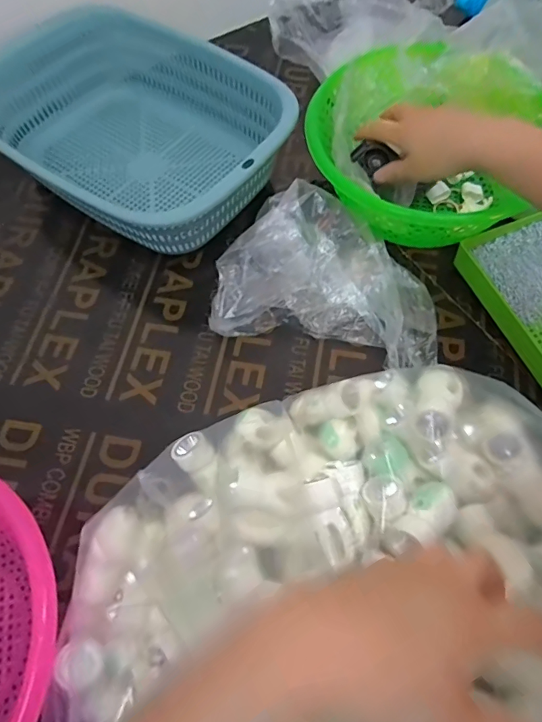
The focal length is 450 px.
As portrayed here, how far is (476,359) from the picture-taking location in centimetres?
45.0

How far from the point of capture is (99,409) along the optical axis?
452 mm

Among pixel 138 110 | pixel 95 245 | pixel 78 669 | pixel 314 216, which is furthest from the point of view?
pixel 138 110

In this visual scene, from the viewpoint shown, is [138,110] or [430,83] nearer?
[430,83]

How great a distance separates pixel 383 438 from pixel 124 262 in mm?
357

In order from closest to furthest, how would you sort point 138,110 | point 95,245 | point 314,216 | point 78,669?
1. point 78,669
2. point 314,216
3. point 95,245
4. point 138,110

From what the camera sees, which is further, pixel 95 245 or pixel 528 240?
pixel 95 245

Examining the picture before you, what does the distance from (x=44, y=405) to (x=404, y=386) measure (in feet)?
1.128

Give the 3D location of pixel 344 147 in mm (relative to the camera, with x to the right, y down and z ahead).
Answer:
(78, -221, 473)

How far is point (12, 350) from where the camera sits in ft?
1.585

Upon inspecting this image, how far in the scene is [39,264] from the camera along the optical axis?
53.5 centimetres

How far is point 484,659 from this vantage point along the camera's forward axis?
190 millimetres

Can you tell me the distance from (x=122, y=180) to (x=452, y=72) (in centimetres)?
38.3

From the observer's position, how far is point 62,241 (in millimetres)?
547

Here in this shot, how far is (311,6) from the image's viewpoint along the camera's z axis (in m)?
0.631

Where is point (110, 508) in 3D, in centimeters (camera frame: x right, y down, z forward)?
(-11.9, 11.1, 34.6)

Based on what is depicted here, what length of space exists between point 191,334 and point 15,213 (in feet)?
0.944

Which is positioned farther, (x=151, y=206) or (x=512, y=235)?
(x=151, y=206)

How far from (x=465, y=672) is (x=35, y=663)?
24.9cm

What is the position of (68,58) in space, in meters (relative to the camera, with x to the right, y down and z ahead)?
(-0.247, -0.374, 0.598)

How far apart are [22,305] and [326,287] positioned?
1.072 feet

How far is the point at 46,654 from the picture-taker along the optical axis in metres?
0.283

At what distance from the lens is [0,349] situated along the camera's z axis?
1.586 feet
